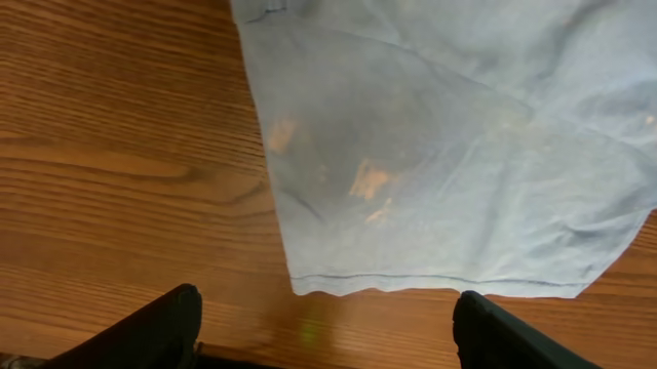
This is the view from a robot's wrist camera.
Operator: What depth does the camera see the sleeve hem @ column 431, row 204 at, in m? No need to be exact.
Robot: 0.19 metres
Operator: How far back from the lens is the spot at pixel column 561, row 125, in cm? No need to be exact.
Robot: 16 centimetres
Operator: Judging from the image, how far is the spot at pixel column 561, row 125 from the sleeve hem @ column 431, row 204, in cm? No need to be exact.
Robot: 7 centimetres
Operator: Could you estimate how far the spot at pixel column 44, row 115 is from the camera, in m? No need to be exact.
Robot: 0.17 metres
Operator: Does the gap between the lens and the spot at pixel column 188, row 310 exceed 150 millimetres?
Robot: no
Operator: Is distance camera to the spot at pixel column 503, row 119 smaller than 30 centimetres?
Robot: yes
